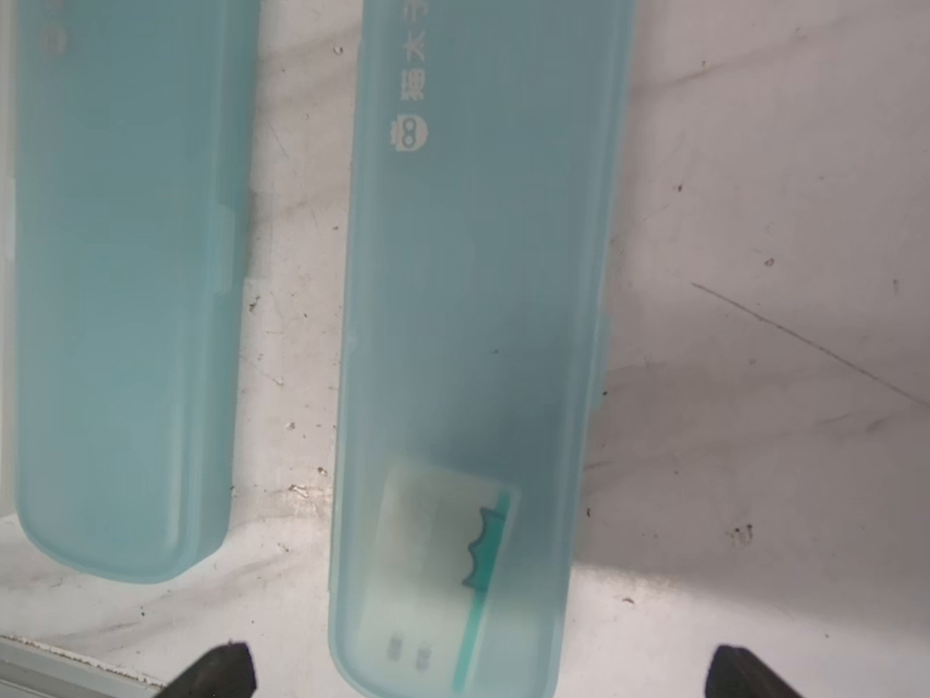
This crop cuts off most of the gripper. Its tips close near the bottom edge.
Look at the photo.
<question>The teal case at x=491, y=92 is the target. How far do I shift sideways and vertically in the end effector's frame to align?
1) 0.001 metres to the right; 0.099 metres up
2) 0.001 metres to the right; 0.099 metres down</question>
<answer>1) 0.001 metres to the right; 0.099 metres up</answer>
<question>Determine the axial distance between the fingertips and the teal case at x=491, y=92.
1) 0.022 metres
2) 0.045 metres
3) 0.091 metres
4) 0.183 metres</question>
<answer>3) 0.091 metres</answer>
